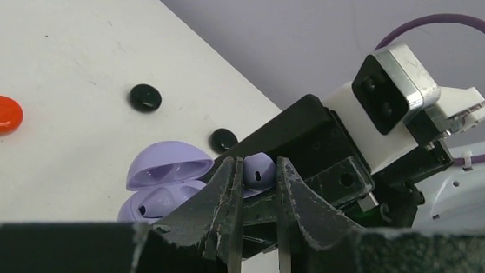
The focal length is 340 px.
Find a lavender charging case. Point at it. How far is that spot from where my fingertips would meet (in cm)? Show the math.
Where the fingertips would meet: at (260, 165), depth ~ 14.9 cm
Lavender charging case: at (162, 176), depth ~ 16.2 cm
Ahead = object depth - fingertip depth = 16.2 - 14.9 = 1.3 cm
Right of the fingertips ~ -4.7 cm
Down from the fingertips ~ 0.7 cm
Straight-line distance = sqrt(ahead**2 + right**2 + down**2) = sqrt(1.3**2 + (-4.7)**2 + 0.7**2) = 4.9 cm
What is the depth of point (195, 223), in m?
0.078
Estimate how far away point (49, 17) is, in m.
0.525
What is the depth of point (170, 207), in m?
0.159
